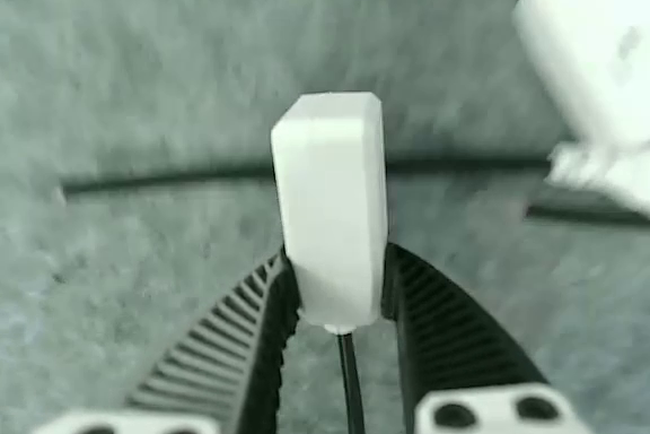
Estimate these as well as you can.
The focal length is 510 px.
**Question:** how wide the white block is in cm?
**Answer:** 2.4 cm.

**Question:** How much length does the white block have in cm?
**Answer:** 5.8 cm.

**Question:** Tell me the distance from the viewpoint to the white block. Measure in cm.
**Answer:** 10.8 cm.

